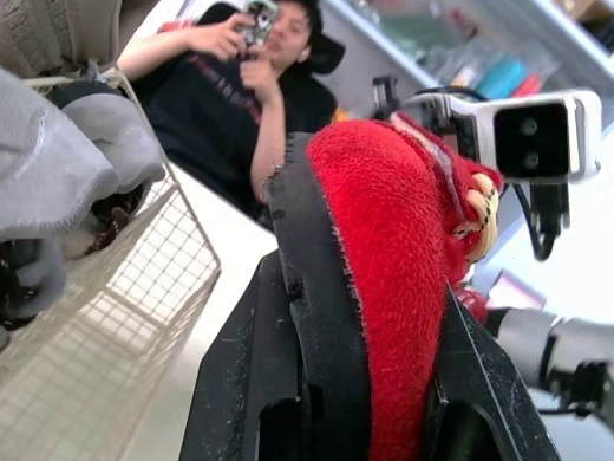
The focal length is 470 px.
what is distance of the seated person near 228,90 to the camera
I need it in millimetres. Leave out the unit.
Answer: 1147
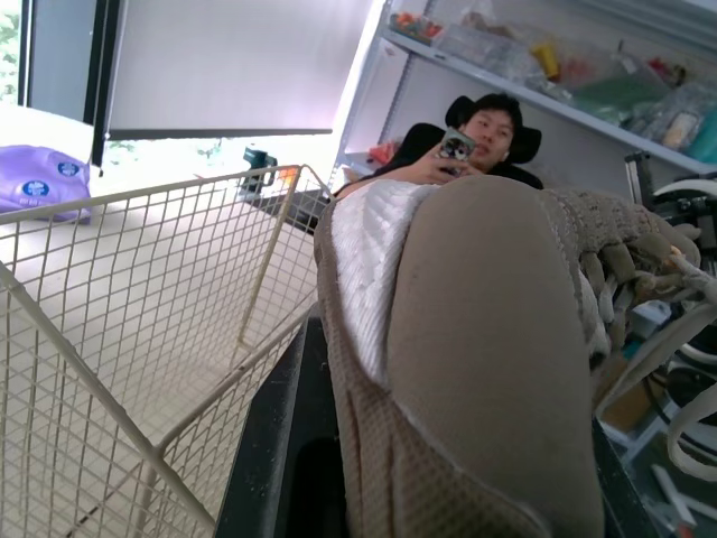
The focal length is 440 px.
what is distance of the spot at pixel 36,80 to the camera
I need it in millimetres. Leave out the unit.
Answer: 886
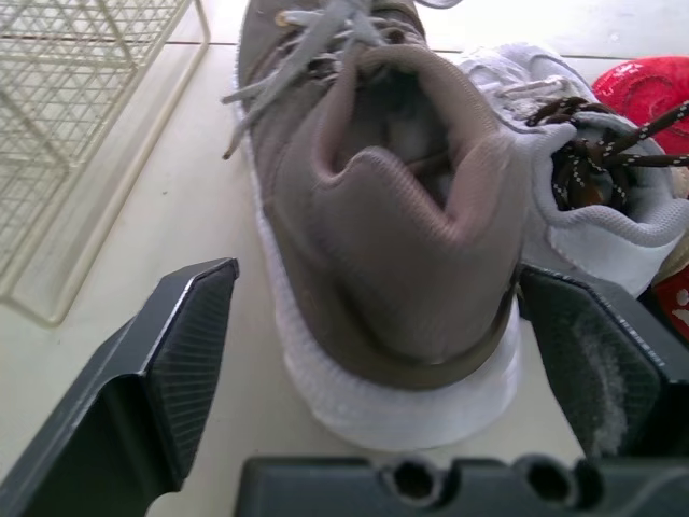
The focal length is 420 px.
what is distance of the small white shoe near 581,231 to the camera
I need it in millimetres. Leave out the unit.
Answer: 135
